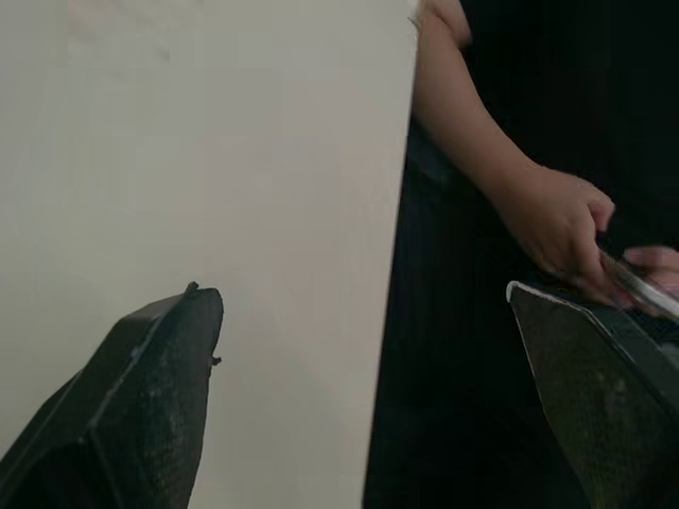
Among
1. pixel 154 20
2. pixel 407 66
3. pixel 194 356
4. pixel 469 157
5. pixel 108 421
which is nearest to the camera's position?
pixel 108 421

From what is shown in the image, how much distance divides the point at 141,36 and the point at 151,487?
0.19m

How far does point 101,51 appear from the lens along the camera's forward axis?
0.552 ft

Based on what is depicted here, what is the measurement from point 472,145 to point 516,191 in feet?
0.22

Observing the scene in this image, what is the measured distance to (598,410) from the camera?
6.8 cm

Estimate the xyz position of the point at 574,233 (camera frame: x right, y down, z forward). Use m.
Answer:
(0.226, -0.020, 0.401)

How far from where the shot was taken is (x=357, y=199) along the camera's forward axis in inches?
7.98

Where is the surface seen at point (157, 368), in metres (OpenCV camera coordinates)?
(-0.029, 0.018, 0.065)

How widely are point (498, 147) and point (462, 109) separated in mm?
57

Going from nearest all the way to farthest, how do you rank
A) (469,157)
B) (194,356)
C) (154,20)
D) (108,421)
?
(108,421), (194,356), (154,20), (469,157)

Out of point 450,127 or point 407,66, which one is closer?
point 407,66

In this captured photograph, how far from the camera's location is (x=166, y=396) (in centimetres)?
6.7

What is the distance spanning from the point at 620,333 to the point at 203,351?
7.7cm

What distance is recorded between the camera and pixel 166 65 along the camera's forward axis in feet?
0.60

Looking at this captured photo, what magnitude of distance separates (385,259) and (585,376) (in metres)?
0.13

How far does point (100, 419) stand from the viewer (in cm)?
5.5

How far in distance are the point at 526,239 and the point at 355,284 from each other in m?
0.33

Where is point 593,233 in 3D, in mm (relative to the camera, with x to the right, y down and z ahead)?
(244, -19, 398)

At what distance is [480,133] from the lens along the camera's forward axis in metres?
0.45

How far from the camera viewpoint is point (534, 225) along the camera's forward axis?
42.9cm

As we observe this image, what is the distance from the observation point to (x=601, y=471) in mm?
68

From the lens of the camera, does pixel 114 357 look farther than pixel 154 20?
No
